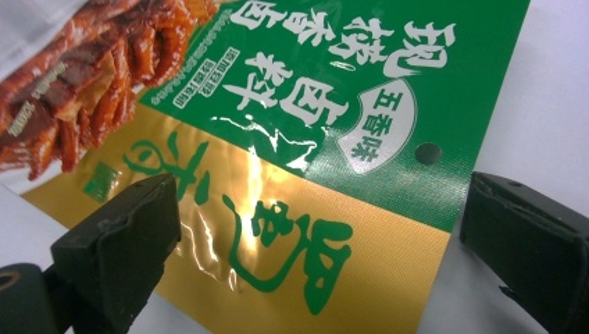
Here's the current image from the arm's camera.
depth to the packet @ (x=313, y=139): 0.11 m
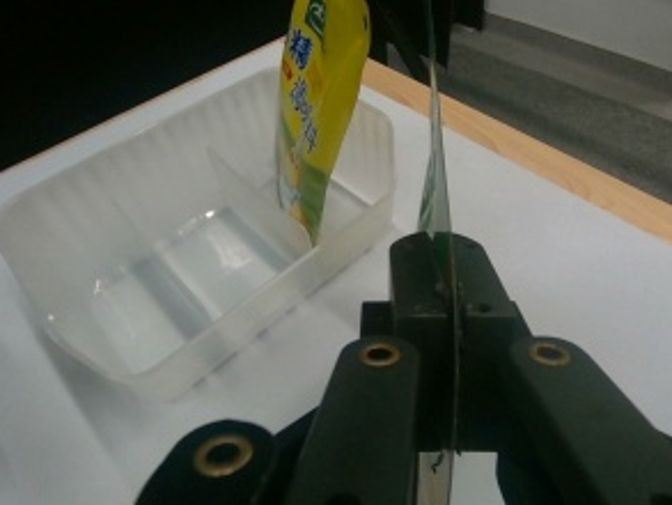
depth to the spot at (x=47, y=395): 0.34 m
